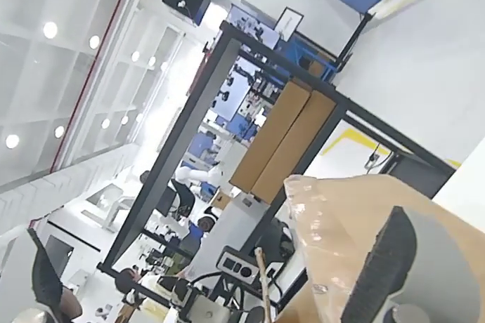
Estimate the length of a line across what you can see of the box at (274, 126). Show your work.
Physical size ≈ 29.1 cm
Opposite edges: (237, 187), (300, 86)
Size in pixels = √((300 − 237)² + (187 − 86)²) = 119 px
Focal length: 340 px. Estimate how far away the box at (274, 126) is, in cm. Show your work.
Depth = focal length × physical size / size in pixels = 340 × 29.1 / 119 = 83.1 cm
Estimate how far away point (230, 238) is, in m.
0.934
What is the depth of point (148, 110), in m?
5.613
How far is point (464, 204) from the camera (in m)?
0.486
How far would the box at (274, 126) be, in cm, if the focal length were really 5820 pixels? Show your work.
Depth = focal length × physical size / size in pixels = 5820 × 29.1 / 119 = 1423.2 cm
